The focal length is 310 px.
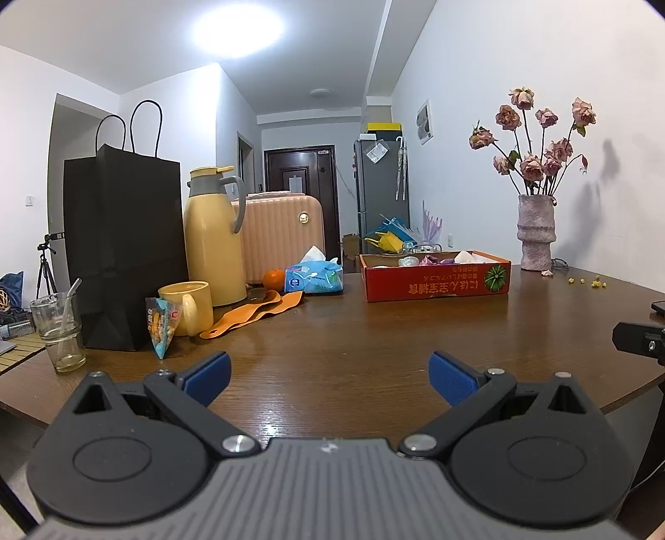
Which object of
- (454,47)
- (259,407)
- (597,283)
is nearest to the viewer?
(259,407)

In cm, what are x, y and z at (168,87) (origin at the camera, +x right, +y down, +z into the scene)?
(-180.1, -211.3, 263.0)

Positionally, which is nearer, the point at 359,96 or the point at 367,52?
the point at 367,52

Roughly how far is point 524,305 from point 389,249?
2539 millimetres

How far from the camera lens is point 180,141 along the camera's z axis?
2.740 m

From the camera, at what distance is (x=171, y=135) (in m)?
2.725

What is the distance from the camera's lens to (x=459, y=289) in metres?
0.617

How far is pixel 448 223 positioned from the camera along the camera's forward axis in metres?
2.199

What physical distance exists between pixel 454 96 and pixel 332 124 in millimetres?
3443

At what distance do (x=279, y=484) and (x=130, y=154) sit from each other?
1.827 ft

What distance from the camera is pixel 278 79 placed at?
10.755ft

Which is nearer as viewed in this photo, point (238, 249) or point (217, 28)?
point (238, 249)

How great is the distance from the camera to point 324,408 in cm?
27.9

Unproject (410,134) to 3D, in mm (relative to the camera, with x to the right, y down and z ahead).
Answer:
(829, -1497, 2958)

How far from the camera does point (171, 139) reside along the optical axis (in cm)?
273.2

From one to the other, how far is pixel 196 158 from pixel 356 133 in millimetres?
2955

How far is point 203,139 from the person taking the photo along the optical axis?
2747 mm

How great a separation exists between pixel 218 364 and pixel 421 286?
21.51 inches

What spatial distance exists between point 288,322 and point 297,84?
393.7cm

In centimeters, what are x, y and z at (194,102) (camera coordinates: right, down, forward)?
(-143.6, -183.6, 267.4)

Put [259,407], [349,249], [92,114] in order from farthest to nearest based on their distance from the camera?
[349,249] > [92,114] > [259,407]

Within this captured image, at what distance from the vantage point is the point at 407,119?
9.754 feet

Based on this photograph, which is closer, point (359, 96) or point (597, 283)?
point (597, 283)
